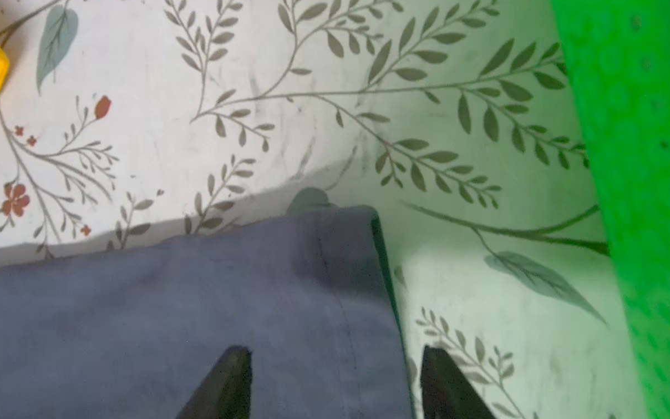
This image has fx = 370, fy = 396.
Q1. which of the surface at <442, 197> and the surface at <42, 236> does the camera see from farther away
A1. The surface at <42, 236>

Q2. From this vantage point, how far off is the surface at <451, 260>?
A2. 13.0 centimeters

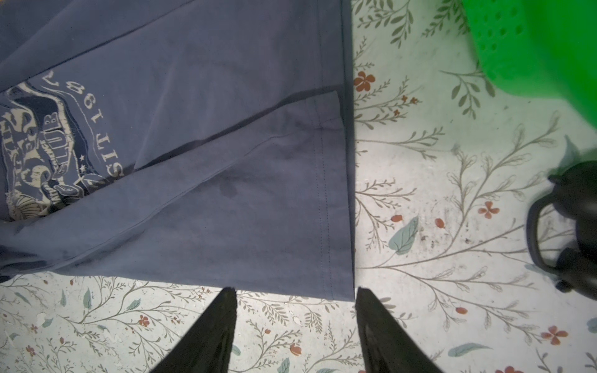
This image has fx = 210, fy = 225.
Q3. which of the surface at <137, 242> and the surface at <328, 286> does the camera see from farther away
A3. The surface at <137, 242>

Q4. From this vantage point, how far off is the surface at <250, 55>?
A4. 17.1 centimeters

